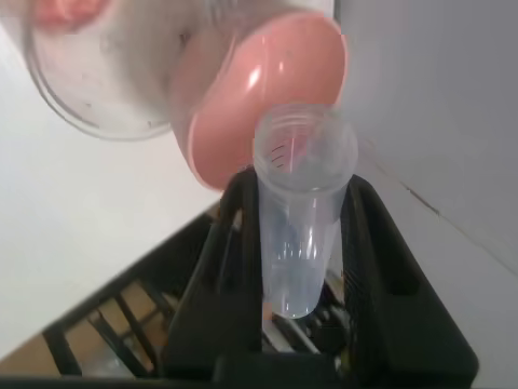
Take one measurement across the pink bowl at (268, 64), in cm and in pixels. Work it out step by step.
Actual size ≈ 12.7 cm
Edge pixels: (177, 137), (330, 19)
Apparent size = √((330 - 177)² + (137 - 19)²) = 193 px
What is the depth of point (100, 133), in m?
0.258
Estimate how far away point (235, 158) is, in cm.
31.3
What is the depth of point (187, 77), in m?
0.219
